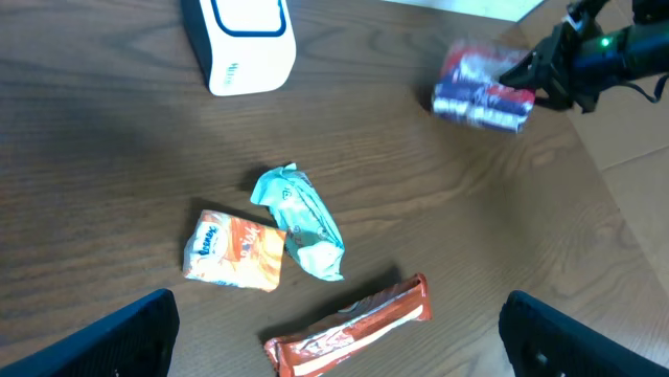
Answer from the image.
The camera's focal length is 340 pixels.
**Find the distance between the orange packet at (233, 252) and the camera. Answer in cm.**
26.9

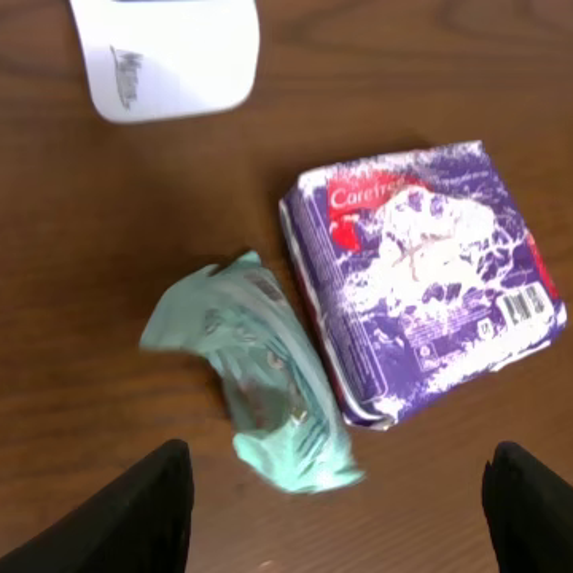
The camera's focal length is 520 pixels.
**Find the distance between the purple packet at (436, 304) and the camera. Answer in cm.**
23.6

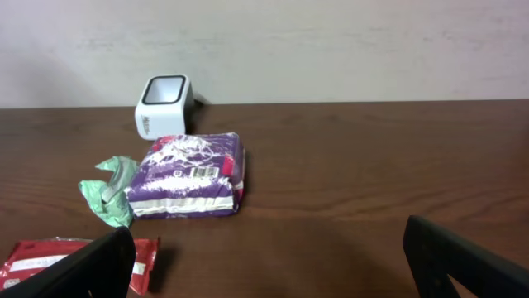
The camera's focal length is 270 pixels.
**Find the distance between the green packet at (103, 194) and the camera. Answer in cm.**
30.6

